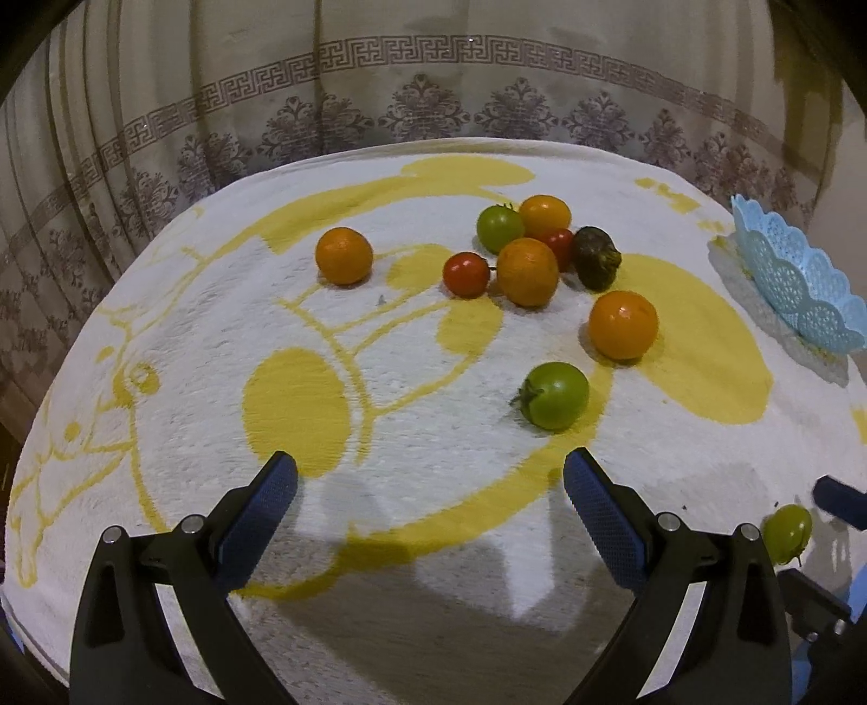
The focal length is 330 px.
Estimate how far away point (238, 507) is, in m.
0.07
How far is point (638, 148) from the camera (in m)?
0.44
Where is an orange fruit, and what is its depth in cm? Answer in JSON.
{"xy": [344, 253], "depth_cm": 19.0}
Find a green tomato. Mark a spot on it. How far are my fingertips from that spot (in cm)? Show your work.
Where the fingertips would meet: pixel (428, 444), depth ≈ 13.1 cm
Green tomato: pixel (555, 392), depth ≈ 12.3 cm
Forward = object depth - fingertip depth = 12.3 - 13.1 = -0.8 cm
Right of the fingertips ≈ 5.0 cm
Down from the fingertips ≈ -2.1 cm
Total distance = √(forward² + right² + down²) = √((-0.8)² + 5.0² + (-2.1)²) = 5.5 cm
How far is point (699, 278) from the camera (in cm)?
19.8
